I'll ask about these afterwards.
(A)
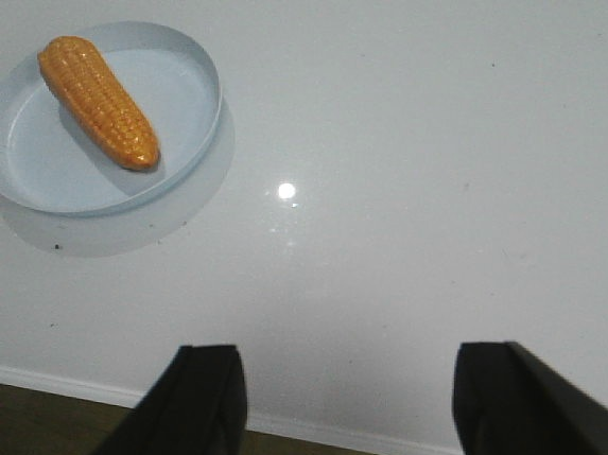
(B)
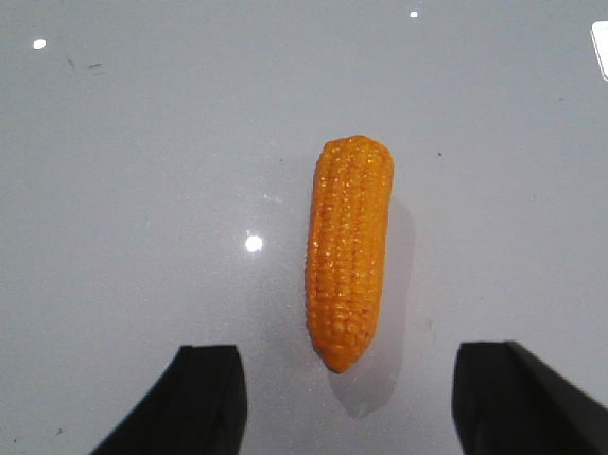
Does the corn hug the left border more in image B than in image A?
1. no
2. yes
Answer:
1
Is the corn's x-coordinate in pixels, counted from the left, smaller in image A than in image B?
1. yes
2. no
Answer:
1
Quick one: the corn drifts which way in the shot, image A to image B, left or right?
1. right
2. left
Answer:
1
